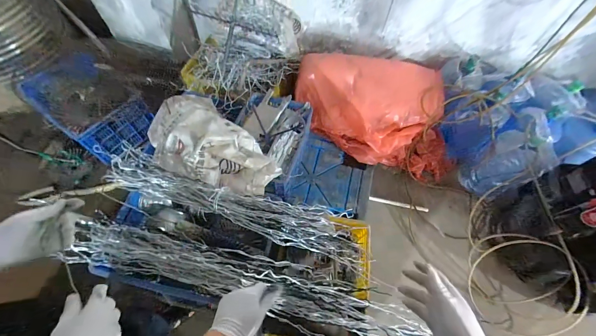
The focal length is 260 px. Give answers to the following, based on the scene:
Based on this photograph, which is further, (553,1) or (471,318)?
(553,1)

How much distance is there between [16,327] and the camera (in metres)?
0.484

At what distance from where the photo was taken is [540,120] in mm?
1280

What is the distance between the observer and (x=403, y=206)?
1526 mm

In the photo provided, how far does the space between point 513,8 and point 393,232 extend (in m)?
1.233

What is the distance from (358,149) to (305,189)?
1.256 ft

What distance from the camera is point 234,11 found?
133.3 cm

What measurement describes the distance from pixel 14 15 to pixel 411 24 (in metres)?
2.183

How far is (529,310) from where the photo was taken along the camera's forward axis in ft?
4.110

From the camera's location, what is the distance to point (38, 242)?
0.477m

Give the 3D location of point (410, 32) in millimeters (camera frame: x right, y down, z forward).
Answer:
(632, -762, 1486)

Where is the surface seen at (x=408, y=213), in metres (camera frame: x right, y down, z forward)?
(0.638, 0.262, 1.525)

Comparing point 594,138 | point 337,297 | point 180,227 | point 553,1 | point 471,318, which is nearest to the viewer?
point 471,318

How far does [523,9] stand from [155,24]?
189.8cm

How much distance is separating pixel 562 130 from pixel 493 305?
966 mm

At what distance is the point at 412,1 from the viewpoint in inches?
53.87

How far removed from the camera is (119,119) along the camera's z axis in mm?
1501

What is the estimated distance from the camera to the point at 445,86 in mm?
1470

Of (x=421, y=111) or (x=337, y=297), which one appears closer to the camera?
(x=337, y=297)

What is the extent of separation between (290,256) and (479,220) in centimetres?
114.0

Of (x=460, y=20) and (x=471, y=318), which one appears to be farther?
(x=460, y=20)

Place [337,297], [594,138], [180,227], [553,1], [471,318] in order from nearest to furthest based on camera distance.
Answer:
[471,318] < [337,297] < [180,227] < [553,1] < [594,138]

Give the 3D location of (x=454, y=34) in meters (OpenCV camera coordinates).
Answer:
(0.837, -0.710, 1.407)
